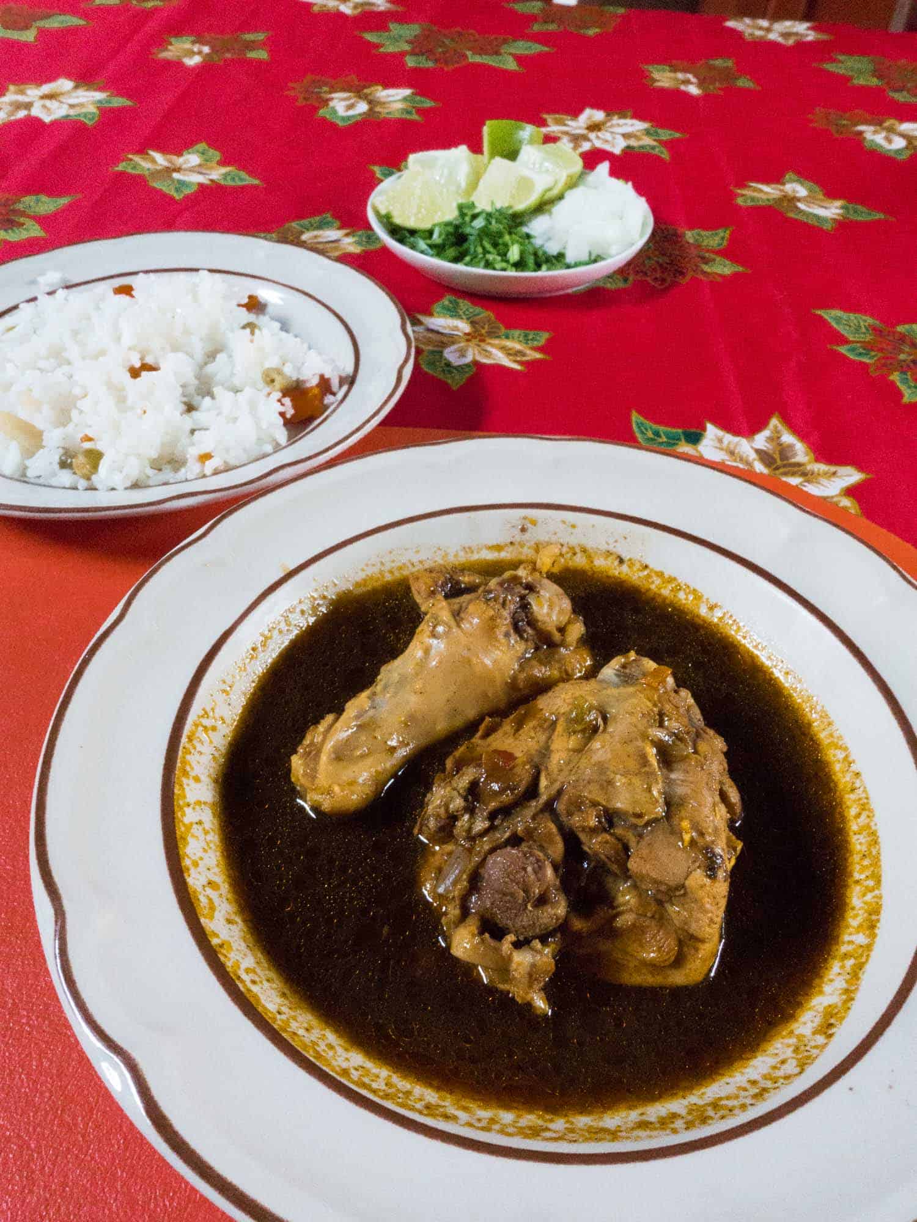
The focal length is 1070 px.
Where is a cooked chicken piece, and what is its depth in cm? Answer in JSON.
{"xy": [615, 819], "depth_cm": 28.6}
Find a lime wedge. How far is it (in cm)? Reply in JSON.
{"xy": [417, 200], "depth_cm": 51.6}
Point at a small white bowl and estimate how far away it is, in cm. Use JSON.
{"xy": [502, 277], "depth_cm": 47.7}
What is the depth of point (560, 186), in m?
0.52
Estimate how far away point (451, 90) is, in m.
0.67
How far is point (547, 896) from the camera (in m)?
0.28
